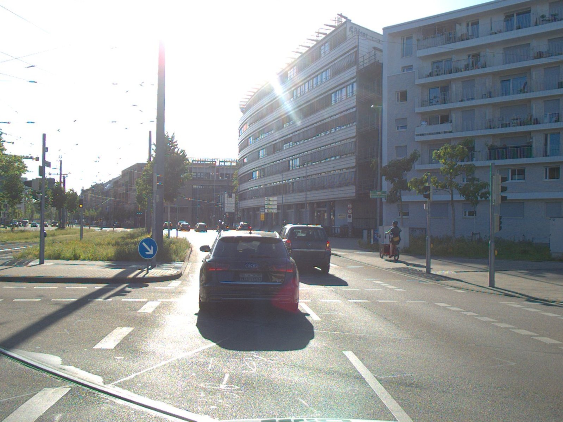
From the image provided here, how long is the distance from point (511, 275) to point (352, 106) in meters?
46.7

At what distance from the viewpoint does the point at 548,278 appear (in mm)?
19059

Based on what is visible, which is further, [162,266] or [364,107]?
[364,107]

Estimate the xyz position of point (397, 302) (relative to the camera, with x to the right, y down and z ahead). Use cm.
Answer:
(262, 196, 1284)

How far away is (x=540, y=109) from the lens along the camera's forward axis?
50.5 meters

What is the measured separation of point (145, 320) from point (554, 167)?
48.4m

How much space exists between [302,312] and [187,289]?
206 inches

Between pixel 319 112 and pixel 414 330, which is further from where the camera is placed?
pixel 319 112

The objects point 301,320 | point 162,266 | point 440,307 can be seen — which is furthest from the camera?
point 162,266

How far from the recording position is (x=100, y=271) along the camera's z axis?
19.1 metres

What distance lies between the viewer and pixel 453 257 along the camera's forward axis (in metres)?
28.6

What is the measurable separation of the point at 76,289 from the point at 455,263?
17763mm

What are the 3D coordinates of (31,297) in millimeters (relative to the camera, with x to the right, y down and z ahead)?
(-5288, 1736, 11953)

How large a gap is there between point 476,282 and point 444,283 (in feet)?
3.58

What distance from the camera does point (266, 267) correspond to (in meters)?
9.57

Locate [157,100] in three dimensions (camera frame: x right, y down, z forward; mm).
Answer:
(-5388, -4583, 24677)

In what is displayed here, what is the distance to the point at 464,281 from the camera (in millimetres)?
19163

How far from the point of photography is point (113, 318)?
935 cm

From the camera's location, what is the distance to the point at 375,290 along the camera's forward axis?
51.1ft

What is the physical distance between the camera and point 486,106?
174 feet

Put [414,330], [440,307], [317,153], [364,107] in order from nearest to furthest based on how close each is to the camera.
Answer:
[414,330] < [440,307] < [364,107] < [317,153]

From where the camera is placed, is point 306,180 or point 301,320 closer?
point 301,320

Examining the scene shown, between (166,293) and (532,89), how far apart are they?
46329 mm
